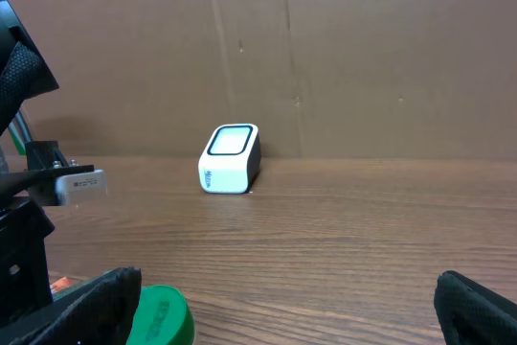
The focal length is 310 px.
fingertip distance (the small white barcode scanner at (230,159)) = 0.441 m
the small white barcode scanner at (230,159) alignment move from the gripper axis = 0.100 m left and 0.128 m down
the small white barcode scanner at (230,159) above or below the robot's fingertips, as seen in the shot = above
